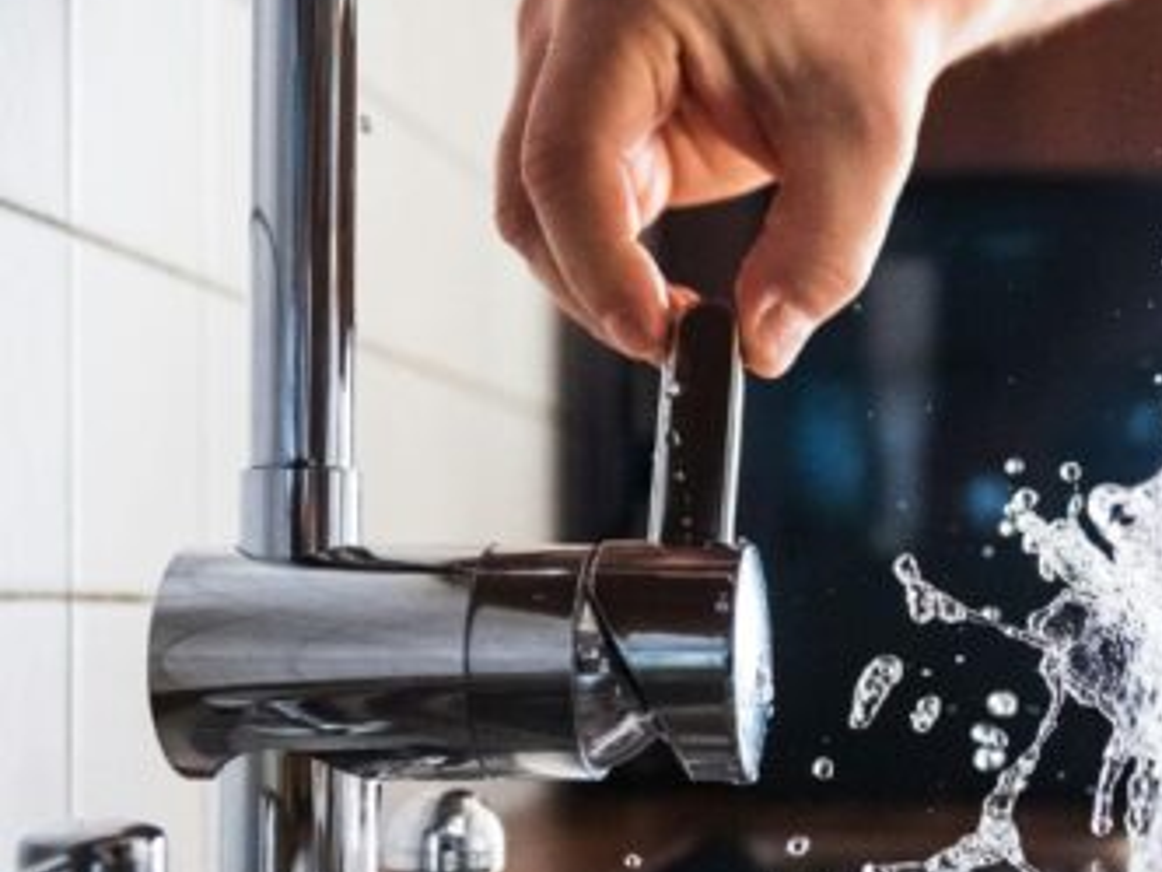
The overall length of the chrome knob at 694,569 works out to ninety-nine millimetres.
